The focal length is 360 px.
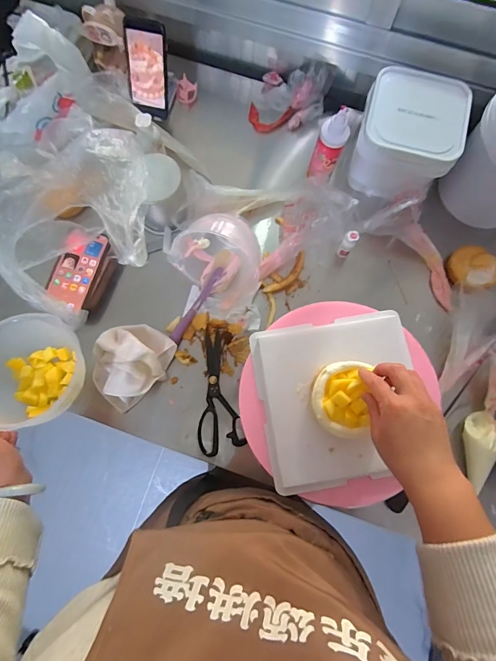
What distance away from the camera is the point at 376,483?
501mm

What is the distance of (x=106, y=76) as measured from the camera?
2.247ft

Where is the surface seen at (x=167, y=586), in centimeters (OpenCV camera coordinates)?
(-6.1, 19.6, 27.3)

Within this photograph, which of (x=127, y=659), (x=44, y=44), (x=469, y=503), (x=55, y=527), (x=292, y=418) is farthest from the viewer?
(x=55, y=527)

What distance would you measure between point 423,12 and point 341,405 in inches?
27.57

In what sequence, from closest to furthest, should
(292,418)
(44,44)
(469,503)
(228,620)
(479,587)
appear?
(228,620) < (479,587) < (469,503) < (292,418) < (44,44)

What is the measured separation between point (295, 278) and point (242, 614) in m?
0.54

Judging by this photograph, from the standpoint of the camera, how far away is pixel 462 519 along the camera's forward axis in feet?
1.07

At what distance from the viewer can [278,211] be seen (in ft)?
2.45

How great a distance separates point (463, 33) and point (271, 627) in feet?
3.01

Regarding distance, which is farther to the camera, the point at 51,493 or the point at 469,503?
the point at 51,493

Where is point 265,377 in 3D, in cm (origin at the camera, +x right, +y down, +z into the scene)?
(2.5, 6.9, 52.3)

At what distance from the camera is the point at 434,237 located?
81.6 centimetres

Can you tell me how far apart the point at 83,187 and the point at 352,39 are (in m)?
0.67

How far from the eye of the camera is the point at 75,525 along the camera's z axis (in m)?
1.27

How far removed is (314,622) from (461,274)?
62.8 centimetres

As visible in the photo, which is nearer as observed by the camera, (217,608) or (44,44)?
(217,608)

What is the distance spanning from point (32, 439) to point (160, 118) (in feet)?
3.78

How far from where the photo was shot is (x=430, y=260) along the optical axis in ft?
2.26

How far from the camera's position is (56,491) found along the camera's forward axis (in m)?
1.27

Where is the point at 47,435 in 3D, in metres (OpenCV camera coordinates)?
(-0.716, 0.377, 1.274)

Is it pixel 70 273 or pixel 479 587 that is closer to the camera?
pixel 479 587

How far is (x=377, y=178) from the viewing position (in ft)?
2.26
